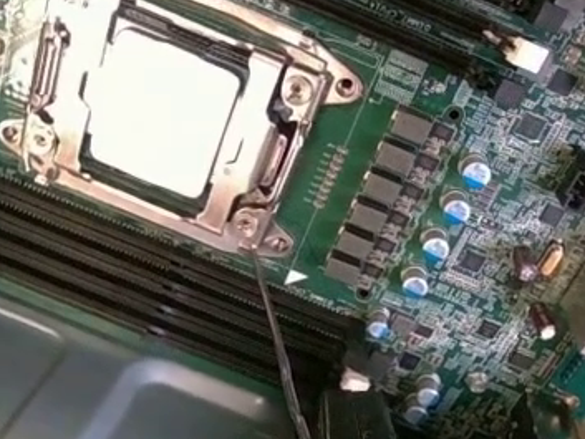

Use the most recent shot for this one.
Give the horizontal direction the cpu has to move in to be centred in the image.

right

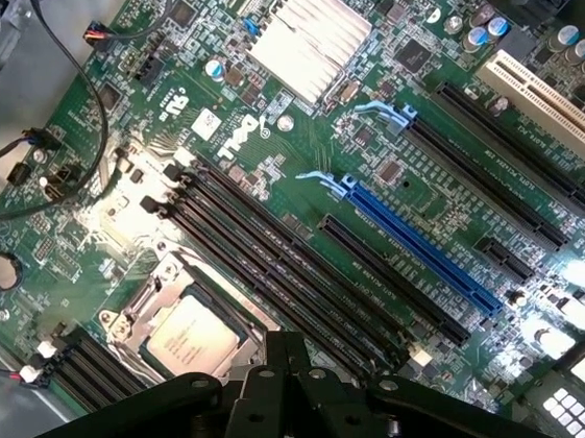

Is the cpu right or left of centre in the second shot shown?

left

